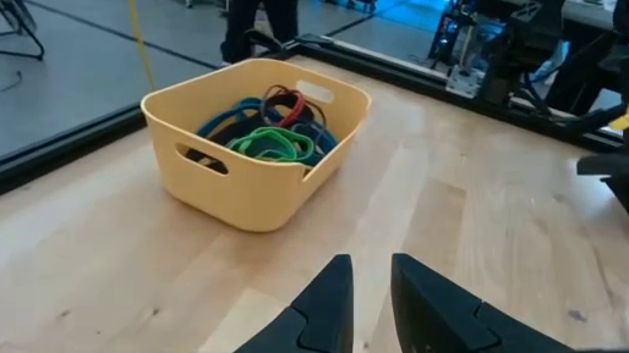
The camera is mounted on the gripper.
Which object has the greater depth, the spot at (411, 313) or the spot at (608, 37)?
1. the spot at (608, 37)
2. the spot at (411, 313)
1
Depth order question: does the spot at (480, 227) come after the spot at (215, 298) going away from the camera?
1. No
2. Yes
2
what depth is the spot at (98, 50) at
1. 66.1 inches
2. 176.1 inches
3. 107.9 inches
3
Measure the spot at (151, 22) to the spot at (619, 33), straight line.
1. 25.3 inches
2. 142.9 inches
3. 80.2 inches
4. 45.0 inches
2
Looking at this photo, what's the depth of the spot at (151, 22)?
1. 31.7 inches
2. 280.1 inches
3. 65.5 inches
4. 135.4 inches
4
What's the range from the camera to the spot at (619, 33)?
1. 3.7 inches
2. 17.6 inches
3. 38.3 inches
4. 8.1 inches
2
